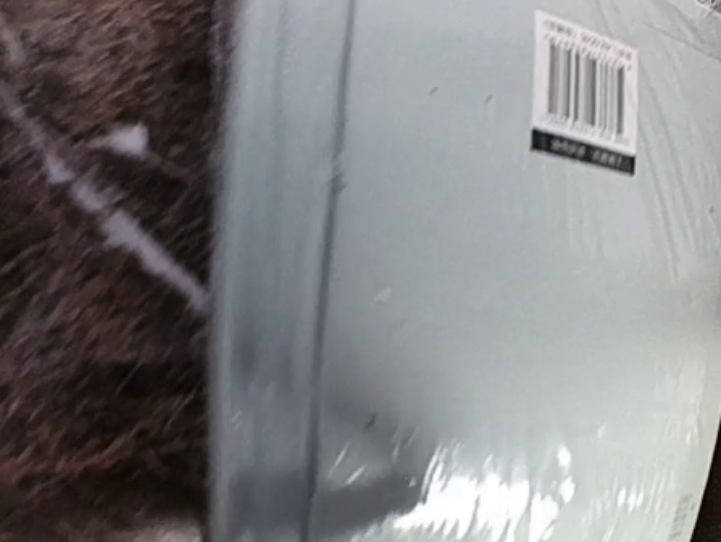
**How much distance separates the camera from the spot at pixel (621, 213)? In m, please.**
Somewhere near 0.121 m.

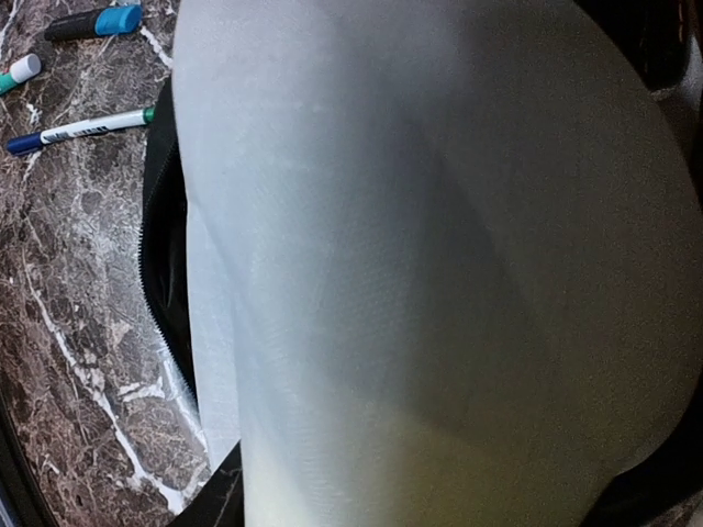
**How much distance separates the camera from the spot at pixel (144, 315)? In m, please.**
Somewhere near 0.190 m.

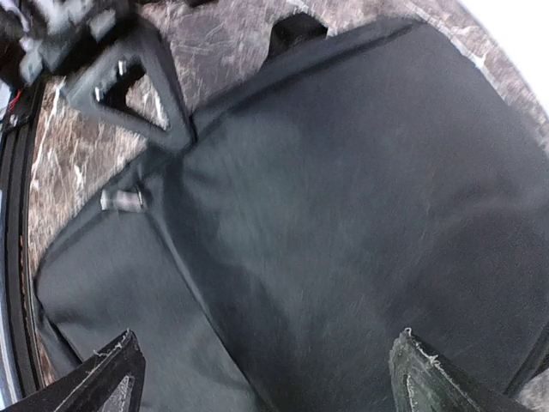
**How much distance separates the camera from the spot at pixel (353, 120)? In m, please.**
Somewhere near 0.174 m.

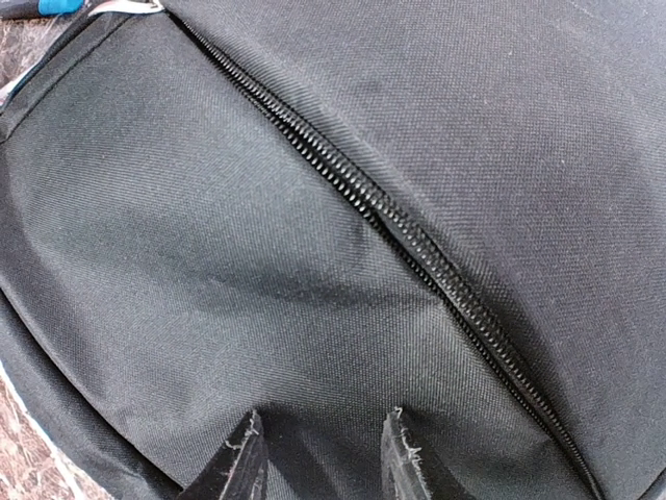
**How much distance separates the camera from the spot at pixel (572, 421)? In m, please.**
Somewhere near 0.083 m.

